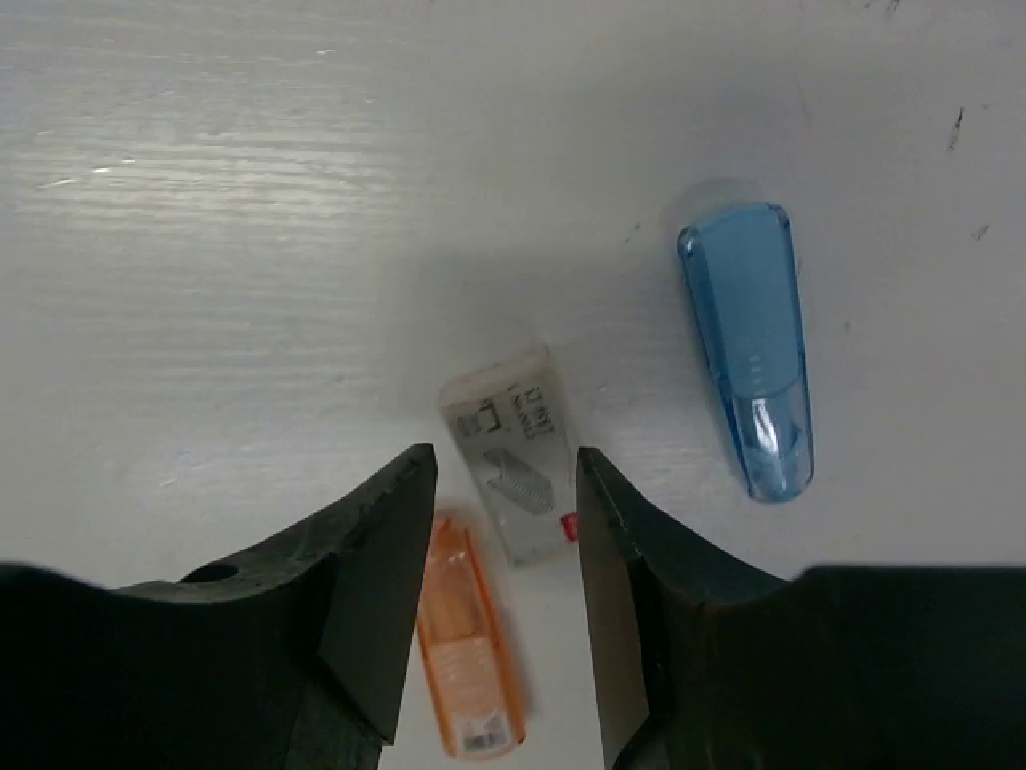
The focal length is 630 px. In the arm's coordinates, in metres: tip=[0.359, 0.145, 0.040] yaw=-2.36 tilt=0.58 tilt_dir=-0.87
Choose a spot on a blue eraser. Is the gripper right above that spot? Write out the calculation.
Blue eraser: pixel (735, 252)
Going straight down, the gripper lands at: (501, 442)
Error right in the image ≈ 0.056 m
Error up in the image ≈ 0.047 m
Image right, in the arm's axes = (cos(yaw), sin(yaw)) = (cos(-2.36), sin(-2.36)) = (-0.710, -0.704)
Image up, in the arm's axes = (-sin(yaw), cos(yaw)) = (0.704, -0.710)
Move = error right × image right + error up × image up = 0.056 × (-0.710, -0.704) + 0.047 × (0.704, -0.710) = (-0.007, -0.073) m
Goal = tip + move = (0.359, 0.145) + (-0.007, -0.073) = (0.352, 0.072) m
Distance to move = √((-0.007)² + (-0.073)²) = 0.073 m
Lined up (within 0.02 m)? 0.073 ≥ 0.02, so no
